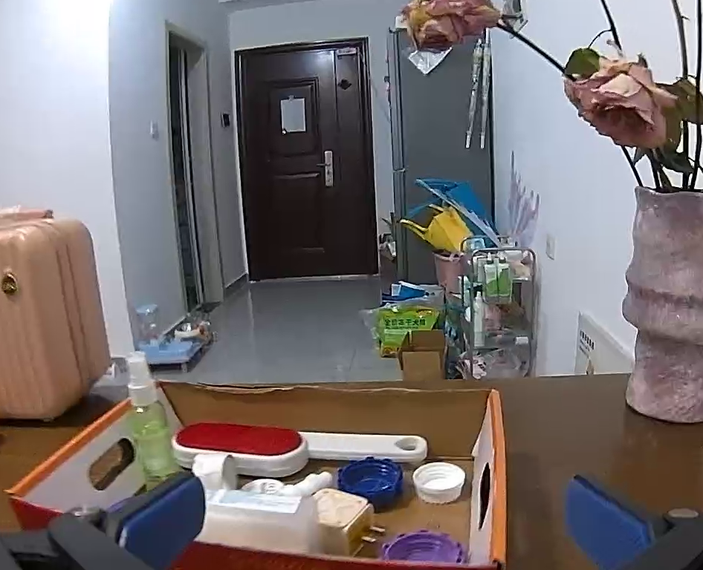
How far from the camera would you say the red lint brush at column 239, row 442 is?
46.1 centimeters
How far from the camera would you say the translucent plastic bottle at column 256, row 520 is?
30.1 centimeters
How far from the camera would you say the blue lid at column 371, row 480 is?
41.7 centimeters
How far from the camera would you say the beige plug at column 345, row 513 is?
34.3 centimeters
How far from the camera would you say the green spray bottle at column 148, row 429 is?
40.6 centimeters
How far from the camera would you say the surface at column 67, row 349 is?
58.2 centimeters
